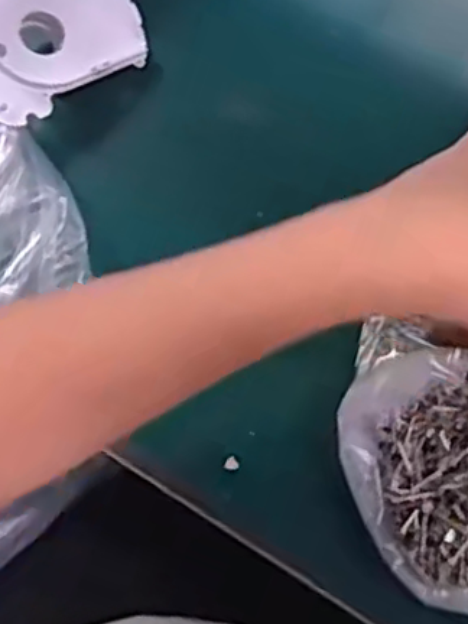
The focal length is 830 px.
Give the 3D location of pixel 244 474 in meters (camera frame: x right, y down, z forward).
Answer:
(0.006, 0.076, 0.408)

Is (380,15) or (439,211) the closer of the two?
(439,211)

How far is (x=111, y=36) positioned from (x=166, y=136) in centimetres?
6.5

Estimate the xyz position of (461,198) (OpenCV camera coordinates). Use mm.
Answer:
(88, -44, 314)

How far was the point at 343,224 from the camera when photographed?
0.318 meters

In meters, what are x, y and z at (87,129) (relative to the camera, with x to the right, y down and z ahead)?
(-0.077, -0.097, 0.442)

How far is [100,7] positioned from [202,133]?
0.298ft

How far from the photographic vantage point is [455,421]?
1.246ft

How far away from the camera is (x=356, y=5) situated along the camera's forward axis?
45.3cm

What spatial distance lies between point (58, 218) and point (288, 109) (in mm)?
134

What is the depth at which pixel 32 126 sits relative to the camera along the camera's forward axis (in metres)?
0.435

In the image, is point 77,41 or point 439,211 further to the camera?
point 77,41

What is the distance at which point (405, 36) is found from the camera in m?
0.446

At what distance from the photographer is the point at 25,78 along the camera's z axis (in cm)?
43.3

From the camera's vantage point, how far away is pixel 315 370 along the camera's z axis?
408mm

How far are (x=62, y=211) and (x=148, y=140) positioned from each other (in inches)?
2.27

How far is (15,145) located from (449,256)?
0.244 m

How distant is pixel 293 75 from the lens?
1.470ft

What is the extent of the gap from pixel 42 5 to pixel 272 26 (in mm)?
123

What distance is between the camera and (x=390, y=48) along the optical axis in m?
0.446
